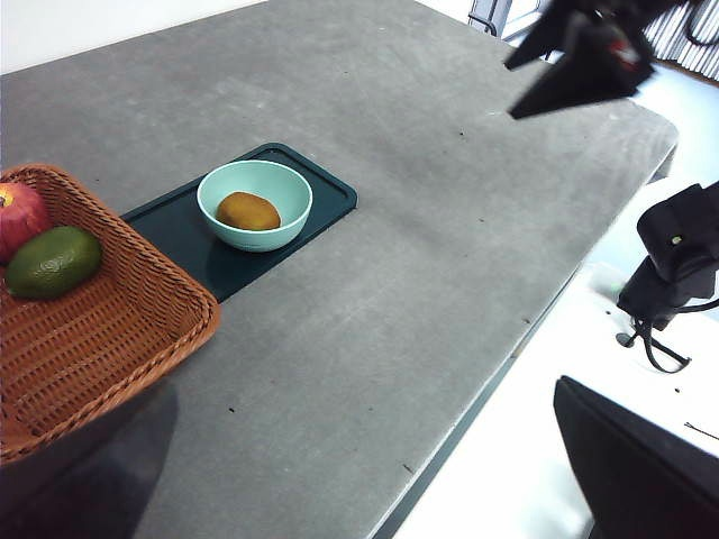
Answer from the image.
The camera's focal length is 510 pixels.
Prompt: Determine whether the green fruit is positioned to the right of the gripper in the frame.
Response: No.

Prompt: Tell me if the brownish-orange fruit is further right than the fingers.
Response: No.

Prompt: What forward distance along the approach axis separates the fingertips from the brown wicker basket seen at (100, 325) in mm? Reply in plain English.
Response: Depth-wise, along the approach, the brown wicker basket lies in front of the fingers by 317 millimetres.

Prompt: How far is the brown wicker basket displaced sideways from the gripper fingers in mm? Reply in plain English.
Response: Centering the tool tip on the brown wicker basket calls for a sideways translation of 246 millimetres left.

